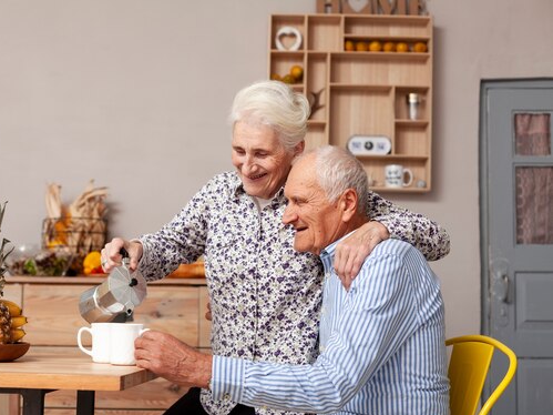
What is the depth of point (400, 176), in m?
4.06
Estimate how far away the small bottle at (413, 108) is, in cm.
410.2
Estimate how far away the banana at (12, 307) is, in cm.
194.4
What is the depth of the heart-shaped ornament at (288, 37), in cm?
414.8
